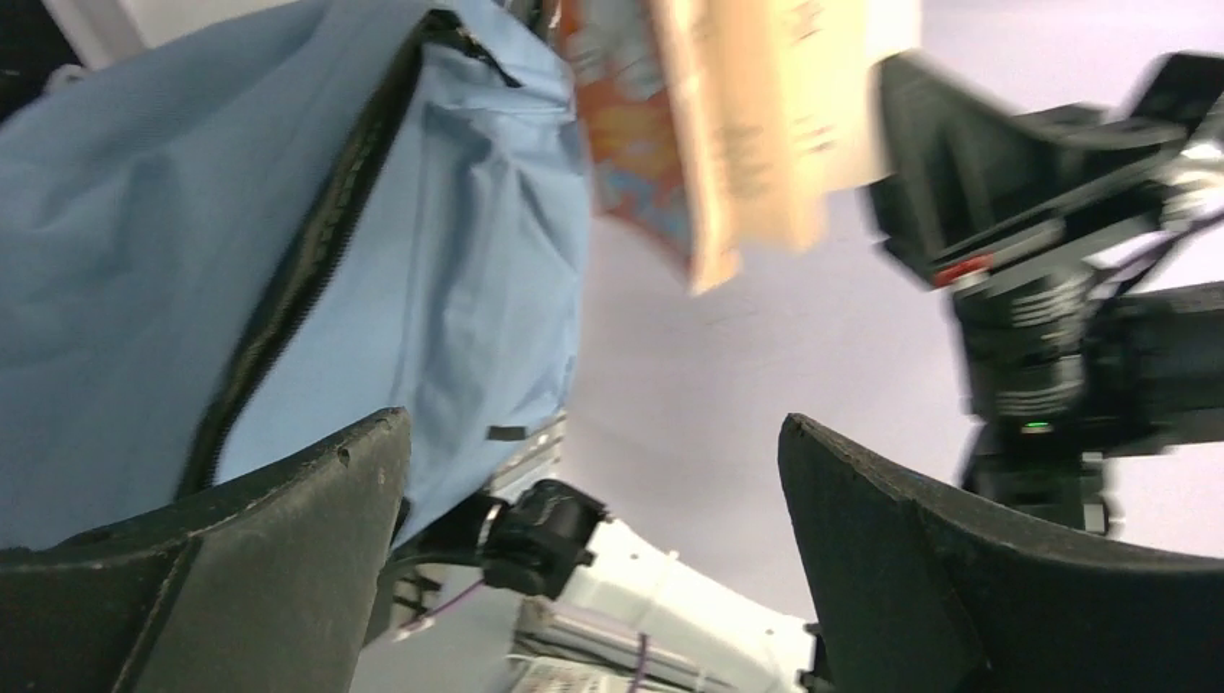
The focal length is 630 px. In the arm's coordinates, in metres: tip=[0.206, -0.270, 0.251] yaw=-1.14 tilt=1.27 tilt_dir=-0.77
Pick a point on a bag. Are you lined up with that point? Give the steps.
Bag: pixel (295, 212)
Spot straight below the gripper: (173, 340)
Error right in the picture ≈ 0.036 m
Error up in the picture ≈ 0.031 m
Picture right, in the arm's axes = (cos(yaw), sin(yaw)) = (cos(-1.14), sin(-1.14)) = (0.418, -0.909)
Picture up, in the arm's axes = (-sin(yaw), cos(yaw)) = (0.909, 0.418)
Move = error right · picture right + error up · picture up = 0.036 · (0.418, -0.909) + 0.031 · (0.909, 0.418) = (0.043, -0.020) m
New position = tip + move = (0.206, -0.270) + (0.043, -0.020) = (0.249, -0.290) m
Distance to move = √(0.043² + (-0.020)²) = 0.047 m
Lined up (within 0.02 m)? 0.047 ≥ 0.02, so no
